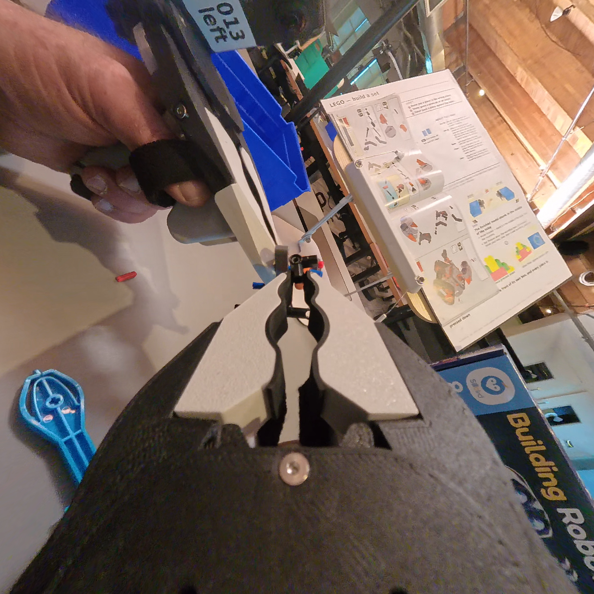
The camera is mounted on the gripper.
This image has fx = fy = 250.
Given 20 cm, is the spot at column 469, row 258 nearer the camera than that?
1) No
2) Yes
1
